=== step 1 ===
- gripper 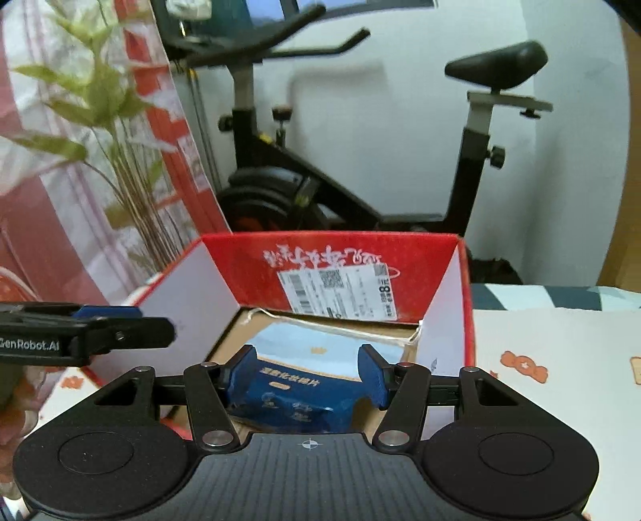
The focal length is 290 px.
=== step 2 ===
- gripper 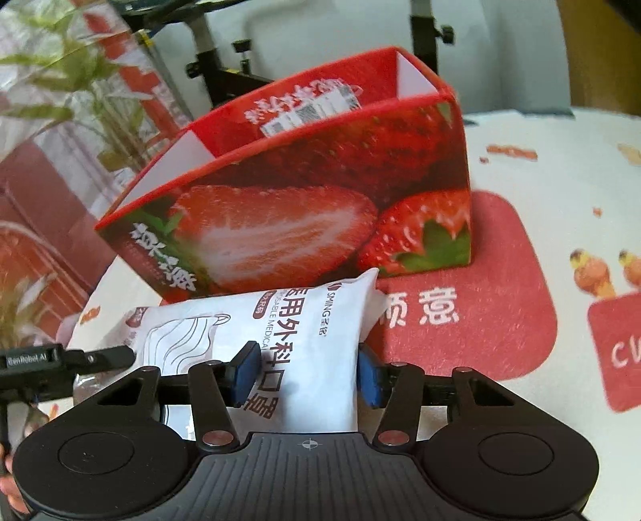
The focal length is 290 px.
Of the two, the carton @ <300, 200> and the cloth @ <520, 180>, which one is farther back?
The cloth
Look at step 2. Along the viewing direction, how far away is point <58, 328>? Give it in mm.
About 391 millimeters
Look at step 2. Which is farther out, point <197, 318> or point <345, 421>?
Point <197, 318>
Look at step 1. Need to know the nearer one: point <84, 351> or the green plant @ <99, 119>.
Point <84, 351>
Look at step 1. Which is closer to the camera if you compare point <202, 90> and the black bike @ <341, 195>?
The black bike @ <341, 195>
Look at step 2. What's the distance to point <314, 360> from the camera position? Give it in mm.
About 144 millimeters
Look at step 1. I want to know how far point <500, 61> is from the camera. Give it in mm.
About 359 millimeters
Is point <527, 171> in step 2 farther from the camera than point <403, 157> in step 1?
No
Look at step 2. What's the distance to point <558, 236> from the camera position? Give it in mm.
About 174 millimeters
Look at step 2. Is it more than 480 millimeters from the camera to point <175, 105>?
Yes
